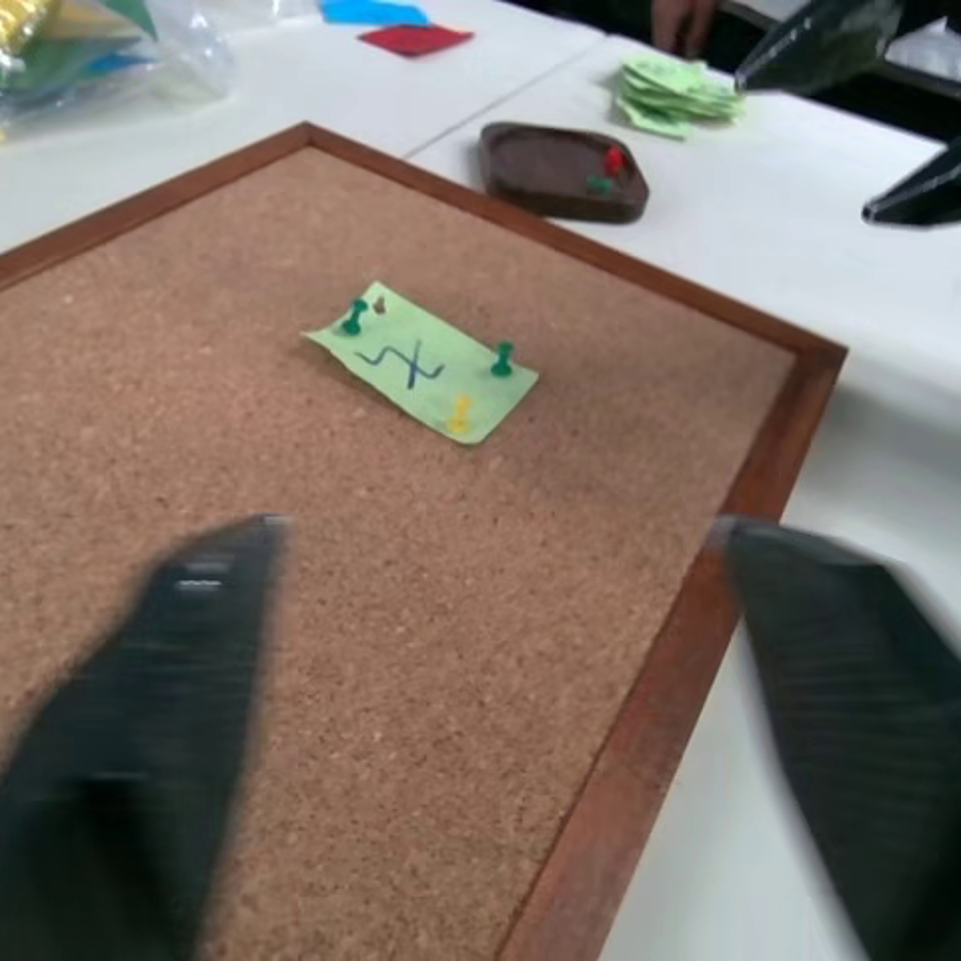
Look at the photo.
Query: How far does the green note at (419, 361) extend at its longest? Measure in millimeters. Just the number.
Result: 73
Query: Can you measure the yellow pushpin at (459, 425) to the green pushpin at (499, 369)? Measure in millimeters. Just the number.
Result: 34
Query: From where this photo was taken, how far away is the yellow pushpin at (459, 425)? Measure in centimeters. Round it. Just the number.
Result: 27
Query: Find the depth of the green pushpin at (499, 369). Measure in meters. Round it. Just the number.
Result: 0.29
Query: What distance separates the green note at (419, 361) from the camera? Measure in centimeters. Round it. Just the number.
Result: 30
